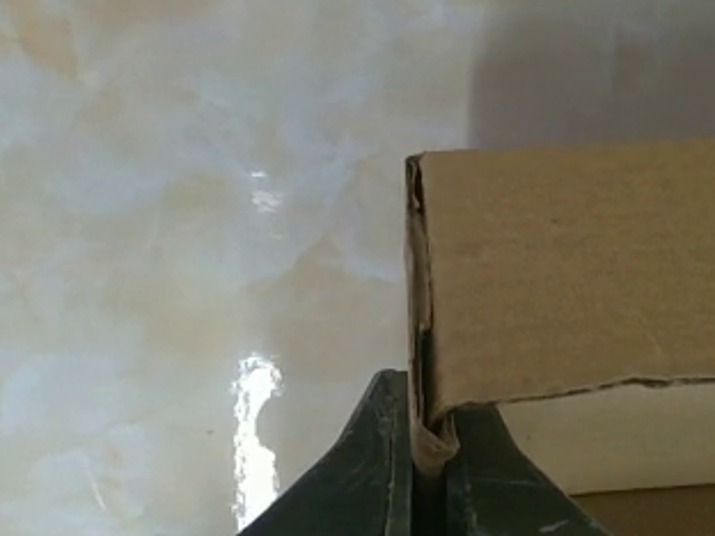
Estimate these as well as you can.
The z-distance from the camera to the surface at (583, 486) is 18.1 cm.
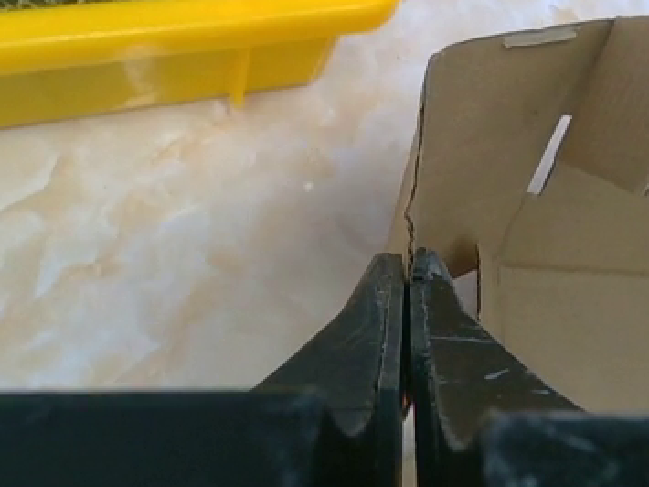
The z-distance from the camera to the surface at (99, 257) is 22.1 cm.
